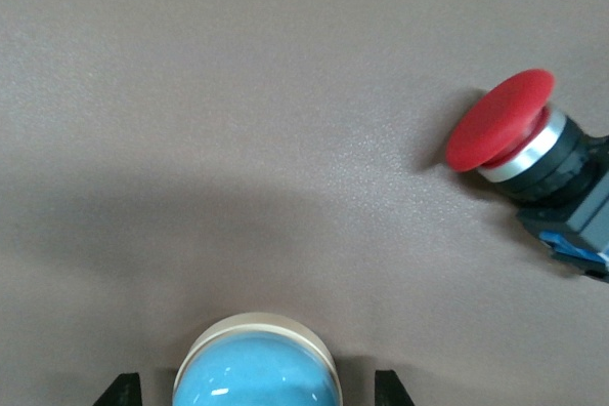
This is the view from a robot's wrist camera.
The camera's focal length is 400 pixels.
Q: Determine whether the red-capped switch at pixel (527, 151) is within 20 centimetres of the end-effector fingertips. (yes/no)
A: yes
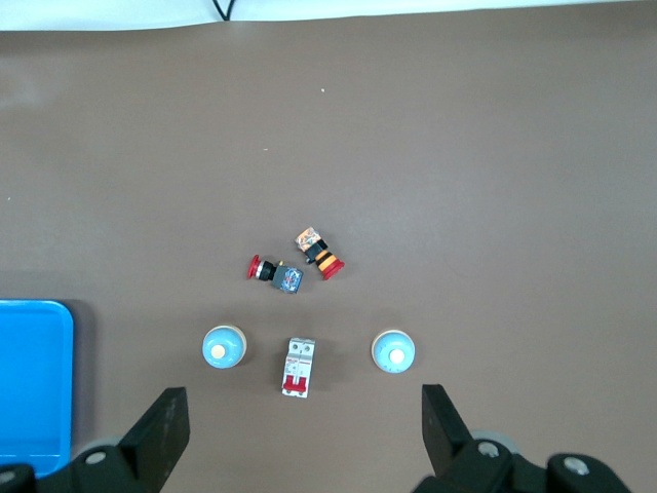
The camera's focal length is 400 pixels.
Q: Determine whether the bells is within 60 centimetres of the end-effector fingertips. (yes/no)
A: yes
